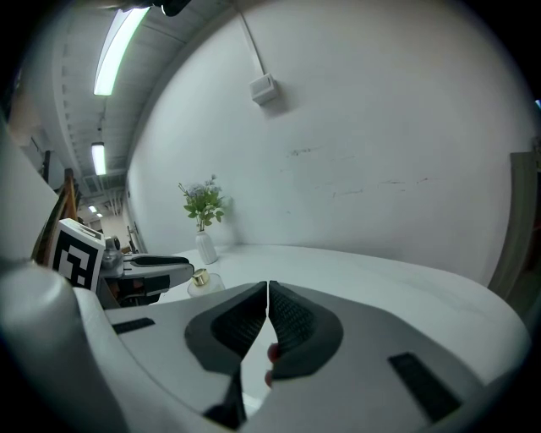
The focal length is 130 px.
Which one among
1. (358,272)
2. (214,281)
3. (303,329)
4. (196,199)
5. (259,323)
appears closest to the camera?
(303,329)

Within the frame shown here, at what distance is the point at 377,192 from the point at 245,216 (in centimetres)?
46.8

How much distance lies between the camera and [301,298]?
0.08m

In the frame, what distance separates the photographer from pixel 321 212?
1.251 feet

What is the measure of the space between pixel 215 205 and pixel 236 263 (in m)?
0.23

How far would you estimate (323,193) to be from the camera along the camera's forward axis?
36.5cm

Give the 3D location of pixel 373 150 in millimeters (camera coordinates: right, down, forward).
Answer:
(280, -183, 269)

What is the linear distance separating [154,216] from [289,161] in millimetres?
1622

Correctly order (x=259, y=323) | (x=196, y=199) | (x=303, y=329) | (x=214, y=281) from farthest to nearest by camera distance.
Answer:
(x=196, y=199) > (x=214, y=281) > (x=259, y=323) > (x=303, y=329)

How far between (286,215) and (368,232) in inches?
10.55

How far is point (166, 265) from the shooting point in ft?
0.46

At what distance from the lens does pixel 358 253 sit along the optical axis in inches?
13.80

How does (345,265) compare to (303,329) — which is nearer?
(303,329)

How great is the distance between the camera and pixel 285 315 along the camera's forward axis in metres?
0.08

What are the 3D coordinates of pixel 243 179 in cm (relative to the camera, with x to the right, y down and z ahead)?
(-10.5, -15.1, 48.3)

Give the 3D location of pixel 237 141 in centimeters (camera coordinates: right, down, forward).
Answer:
(-13.3, -30.2, 45.2)

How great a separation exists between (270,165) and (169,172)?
83.6 cm

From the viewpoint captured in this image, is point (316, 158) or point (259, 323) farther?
point (316, 158)

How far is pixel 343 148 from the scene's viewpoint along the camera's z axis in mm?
305

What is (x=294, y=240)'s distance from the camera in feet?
1.47

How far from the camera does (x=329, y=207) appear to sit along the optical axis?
0.37 metres

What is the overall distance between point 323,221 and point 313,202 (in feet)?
0.23
